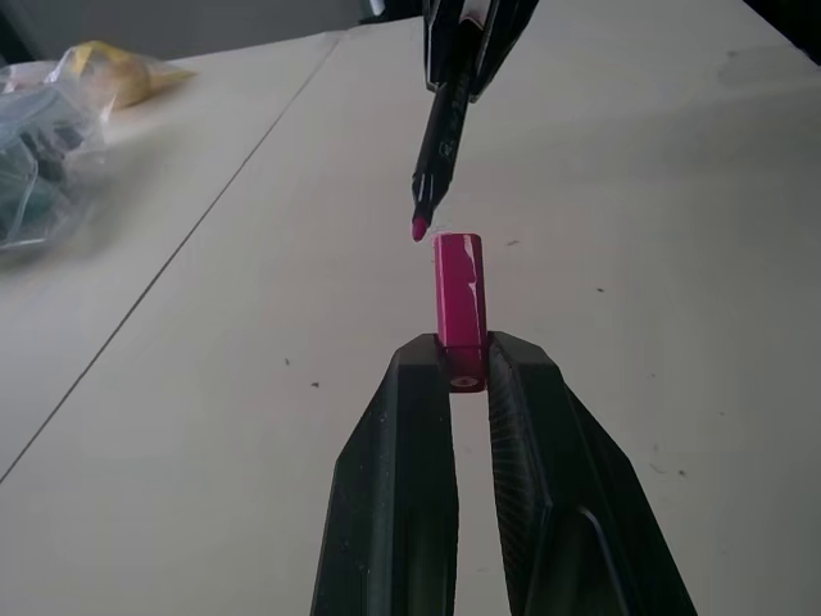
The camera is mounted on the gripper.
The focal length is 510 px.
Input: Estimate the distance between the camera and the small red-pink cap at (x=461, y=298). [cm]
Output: About 9.8 cm.
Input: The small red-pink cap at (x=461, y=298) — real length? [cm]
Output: About 3.2 cm.
